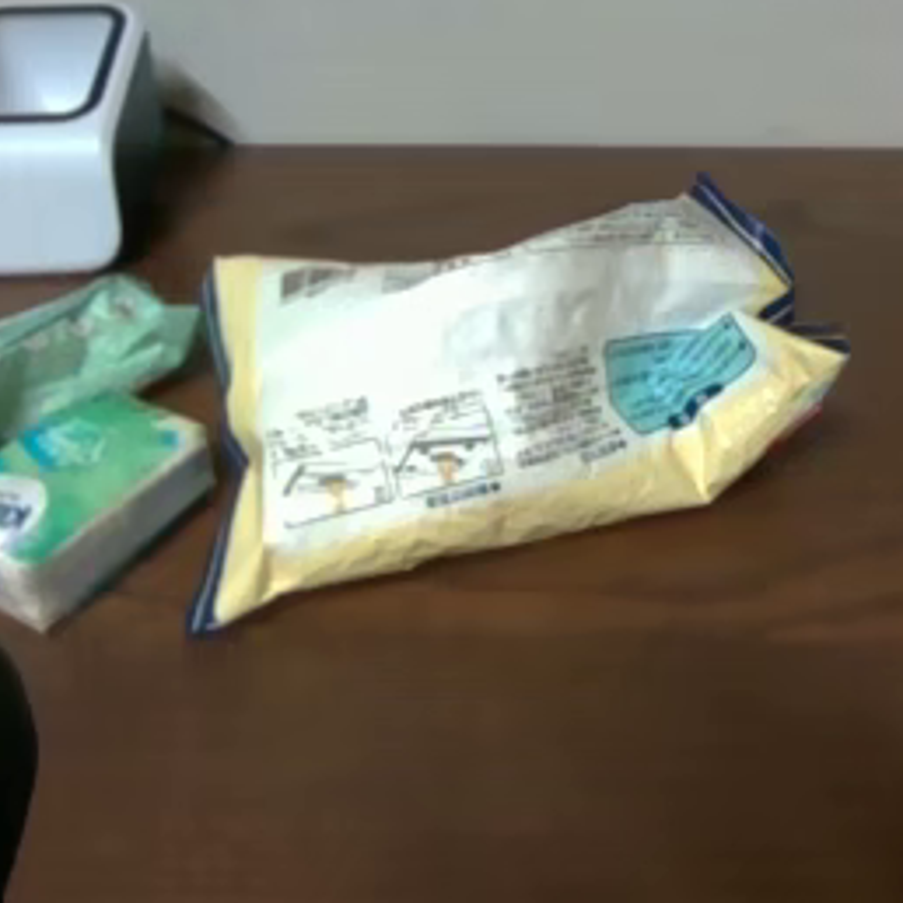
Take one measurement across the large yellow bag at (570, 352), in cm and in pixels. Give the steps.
Real size ≈ 17.9 cm
Opposite edges: (229, 441), (791, 296)
Apparent size = sqrt((791 - 229)^2 + (441 - 296)^2) = 580 px
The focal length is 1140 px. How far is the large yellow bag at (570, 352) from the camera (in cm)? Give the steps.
Depth = focal length * real size / apparent size = 1140 * 17.9 / 580 = 35.2 cm
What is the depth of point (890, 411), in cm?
40.2
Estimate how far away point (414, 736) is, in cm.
28.5
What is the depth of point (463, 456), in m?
0.323
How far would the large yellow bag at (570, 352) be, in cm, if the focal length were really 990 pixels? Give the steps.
Depth = focal length * real size / apparent size = 990 * 17.9 / 580 = 30.6 cm
